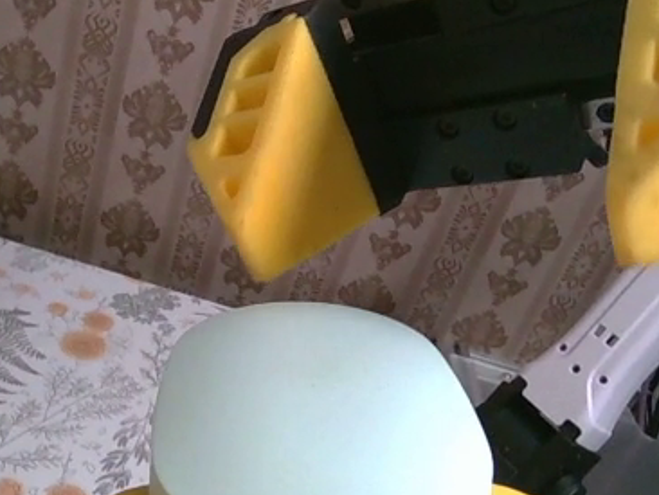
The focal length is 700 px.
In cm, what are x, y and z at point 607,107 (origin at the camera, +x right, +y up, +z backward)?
(7.1, 3.6, -18.3)

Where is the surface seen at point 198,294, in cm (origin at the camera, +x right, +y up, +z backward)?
(-15.4, -5.5, -81.9)

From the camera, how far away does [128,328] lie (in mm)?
660

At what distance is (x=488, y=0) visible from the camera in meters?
0.171

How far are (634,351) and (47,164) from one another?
1.995 feet

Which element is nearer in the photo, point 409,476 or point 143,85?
point 409,476

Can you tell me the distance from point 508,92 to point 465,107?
0.039ft

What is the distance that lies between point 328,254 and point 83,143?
0.292 m

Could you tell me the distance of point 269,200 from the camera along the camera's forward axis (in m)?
0.151

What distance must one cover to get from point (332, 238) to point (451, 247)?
62.5 centimetres

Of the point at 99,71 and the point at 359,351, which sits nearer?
the point at 359,351

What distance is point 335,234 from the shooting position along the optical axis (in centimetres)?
17.6

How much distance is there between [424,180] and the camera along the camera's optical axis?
0.689 feet

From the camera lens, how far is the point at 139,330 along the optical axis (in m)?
0.664

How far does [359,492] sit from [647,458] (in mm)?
789

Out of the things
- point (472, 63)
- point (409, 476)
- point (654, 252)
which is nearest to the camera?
point (409, 476)

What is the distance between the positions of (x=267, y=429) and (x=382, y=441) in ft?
0.040

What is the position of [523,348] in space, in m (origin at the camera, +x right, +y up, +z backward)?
(0.230, -0.121, -0.839)

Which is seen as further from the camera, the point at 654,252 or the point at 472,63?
the point at 472,63

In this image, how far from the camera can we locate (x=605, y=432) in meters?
0.467

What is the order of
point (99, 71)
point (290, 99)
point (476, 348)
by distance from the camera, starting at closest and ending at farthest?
point (290, 99) < point (99, 71) < point (476, 348)

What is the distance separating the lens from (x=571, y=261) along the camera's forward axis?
0.789 metres

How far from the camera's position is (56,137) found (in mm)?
744
